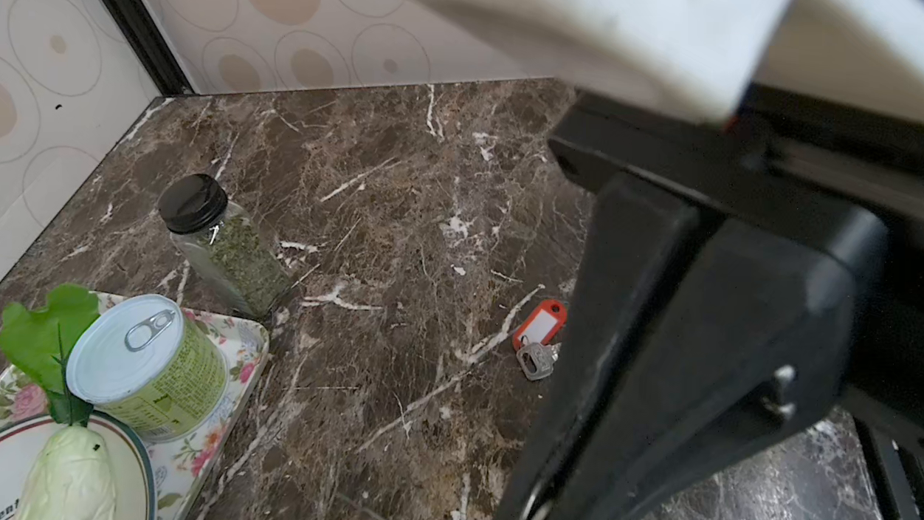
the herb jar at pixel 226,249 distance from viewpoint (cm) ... 35
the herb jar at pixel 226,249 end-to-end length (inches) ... 5
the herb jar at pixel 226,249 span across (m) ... 0.05
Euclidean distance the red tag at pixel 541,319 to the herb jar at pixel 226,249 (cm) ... 23
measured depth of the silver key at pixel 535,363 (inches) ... 13
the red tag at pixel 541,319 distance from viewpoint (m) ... 0.36
